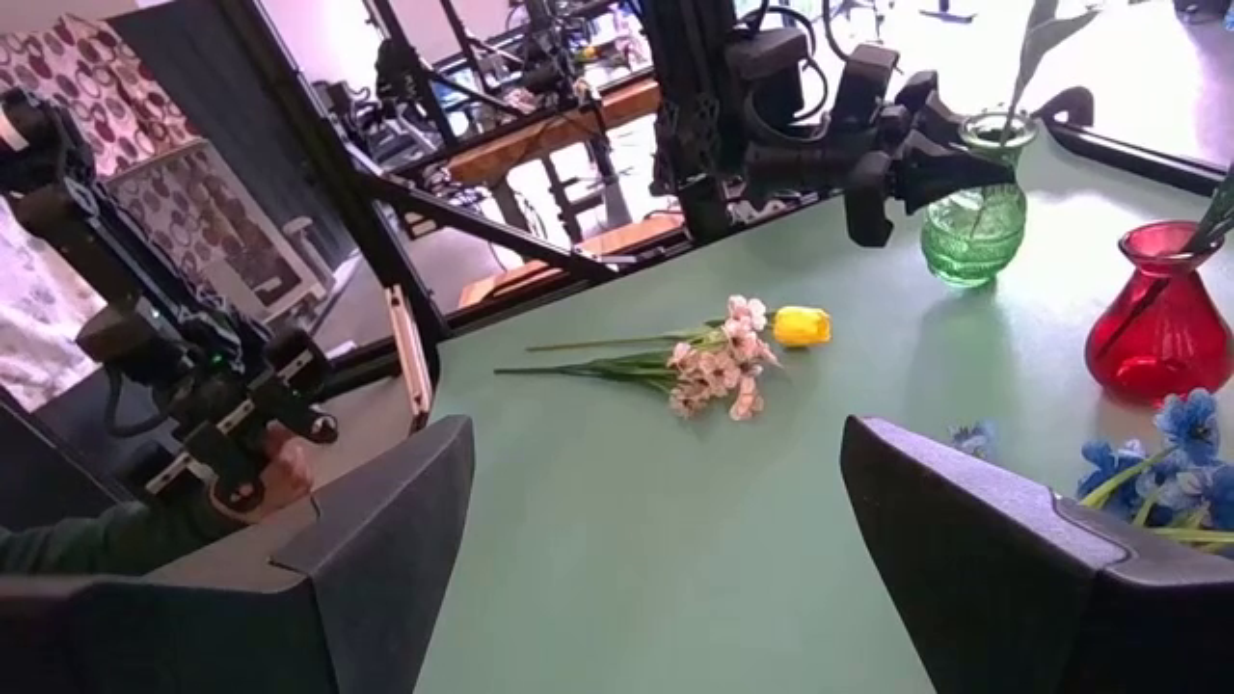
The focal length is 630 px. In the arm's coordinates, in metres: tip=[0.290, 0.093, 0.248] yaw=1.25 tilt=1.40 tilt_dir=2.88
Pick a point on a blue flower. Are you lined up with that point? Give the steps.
Blue flower: at (1184, 421)
Spot straight below the gripper: below the image
Offset right in the image ≈ 0.174 m
Offset up in the image ≈ 0.115 m
Image right, in the arm's axes = (cos(yaw), sin(yaw)) = (cos(1.25), sin(1.25)) = (0.315, 0.949)
Image up, in the arm's axes = (-sin(yaw), cos(yaw)) = (-0.949, 0.315)
Move = offset right · image right + offset up · image up = 0.174 · (0.315, 0.949) + 0.115 · (-0.949, 0.315) = (-0.054, 0.201) m
Target = tip + move = (0.290, 0.093) + (-0.054, 0.201) = (0.236, 0.294) m
Length of the move = √((-0.054)² + 0.201²) = 0.208 m
Lined up (within 0.02 m)? 0.208 ≥ 0.02, so no
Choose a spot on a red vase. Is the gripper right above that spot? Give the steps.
Red vase: at (1159, 353)
Spot straight below the gripper: below the image
Offset right in the image ≈ 0.239 m
Offset up in the image ≈ 0.219 m
Image right, in the arm's axes = (cos(yaw), sin(yaw)) = (cos(1.25), sin(1.25)) = (0.315, 0.949)
Image up, in the arm's axes = (-sin(yaw), cos(yaw)) = (-0.949, 0.315)
Move = offset right · image right + offset up · image up = 0.239 · (0.315, 0.949) + 0.219 · (-0.949, 0.315) = (-0.133, 0.296) m
Target = tip + move = (0.290, 0.093) + (-0.133, 0.296) = (0.157, 0.389) m
Length of the move = √((-0.133)² + 0.296²) = 0.325 m
Lined up (within 0.02 m)? 0.325 ≥ 0.02, so no
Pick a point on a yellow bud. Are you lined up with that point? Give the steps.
Yellow bud: at (803, 324)
Spot straight below the gripper: below the image
Offset right in the image ≈ 0.069 m
Offset up in the image ≈ 0.370 m
Image right, in the arm's axes = (cos(yaw), sin(yaw)) = (cos(1.25), sin(1.25)) = (0.315, 0.949)
Image up, in the arm's axes = (-sin(yaw), cos(yaw)) = (-0.949, 0.315)
Move = offset right · image right + offset up · image up = 0.069 · (0.315, 0.949) + 0.370 · (-0.949, 0.315) = (-0.329, 0.182) m
Target = tip + move = (0.290, 0.093) + (-0.329, 0.182) = (-0.039, 0.275) m
Length of the move = √((-0.329)² + 0.182²) = 0.376 m
Lined up (within 0.02 m)? 0.376 ≥ 0.02, so no
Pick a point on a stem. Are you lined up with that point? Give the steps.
Stem: at (1111, 482)
Spot straight below the gripper: below the image
Offset right in the image ≈ 0.148 m
Offset up in the image ≈ 0.117 m
Image right, in the arm's axes = (cos(yaw), sin(yaw)) = (cos(1.25), sin(1.25)) = (0.315, 0.949)
Image up, in the arm's axes = (-sin(yaw), cos(yaw)) = (-0.949, 0.315)
Move = offset right · image right + offset up · image up = 0.148 · (0.315, 0.949) + 0.117 · (-0.949, 0.315) = (-0.064, 0.177) m
Target = tip + move = (0.290, 0.093) + (-0.064, 0.177) = (0.226, 0.270) m
Length of the move = √((-0.064)² + 0.177²) = 0.188 m
Lined up (within 0.02 m)? 0.188 ≥ 0.02, so no
